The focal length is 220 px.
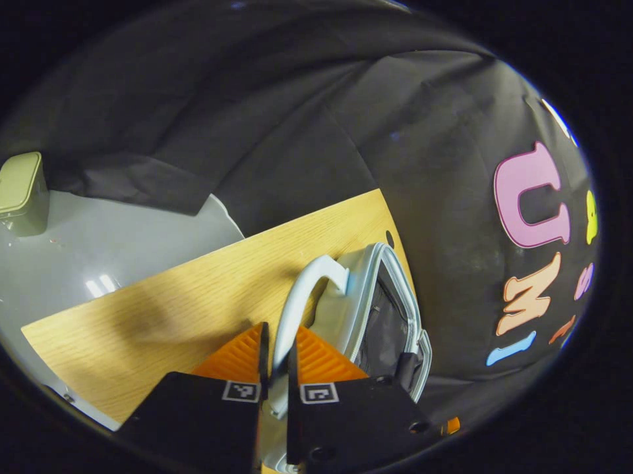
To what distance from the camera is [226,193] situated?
81.8 centimetres

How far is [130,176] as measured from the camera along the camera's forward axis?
42.9 centimetres

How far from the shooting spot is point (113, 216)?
1.496ft

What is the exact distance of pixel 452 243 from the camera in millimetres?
556

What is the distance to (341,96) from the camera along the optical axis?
490 mm

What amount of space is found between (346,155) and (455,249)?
0.471 metres

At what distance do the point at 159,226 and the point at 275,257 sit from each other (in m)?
0.666

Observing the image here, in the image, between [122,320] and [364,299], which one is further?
[364,299]

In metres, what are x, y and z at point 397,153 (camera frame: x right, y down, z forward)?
(0.250, -0.281, 0.554)

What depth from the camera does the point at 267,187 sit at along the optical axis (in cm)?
75.6

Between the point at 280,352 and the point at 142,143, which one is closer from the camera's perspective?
the point at 280,352

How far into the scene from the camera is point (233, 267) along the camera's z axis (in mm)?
150

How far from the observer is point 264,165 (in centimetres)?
70.0

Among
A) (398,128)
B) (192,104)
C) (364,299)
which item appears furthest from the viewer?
(398,128)

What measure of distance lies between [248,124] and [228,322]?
1.895 ft

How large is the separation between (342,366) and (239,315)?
0.300 feet

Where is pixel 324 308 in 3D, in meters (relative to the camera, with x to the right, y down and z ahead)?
(0.009, 0.075, 0.185)

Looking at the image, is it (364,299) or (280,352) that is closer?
(280,352)

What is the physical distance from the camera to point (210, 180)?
648mm

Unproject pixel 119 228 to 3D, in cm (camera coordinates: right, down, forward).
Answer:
(-64.5, -3.7, 47.3)

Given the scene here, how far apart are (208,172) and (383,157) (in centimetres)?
56.7

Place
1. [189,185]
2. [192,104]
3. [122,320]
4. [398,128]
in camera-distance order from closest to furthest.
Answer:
[122,320] < [192,104] < [398,128] < [189,185]

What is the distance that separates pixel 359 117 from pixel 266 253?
0.571 meters
